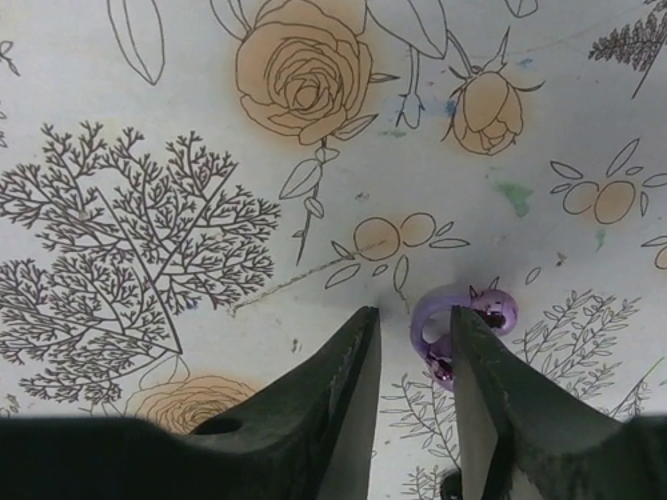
Determine whether the spot at pixel (592, 280) is located at a distance greater than 200 millimeters from the camera.

No.

how far the spot at pixel (346, 374) from the spot at pixel (387, 315)

57 millimeters.

The spot at pixel (611, 235): more than 58 millimeters from the lens or not?

Yes.

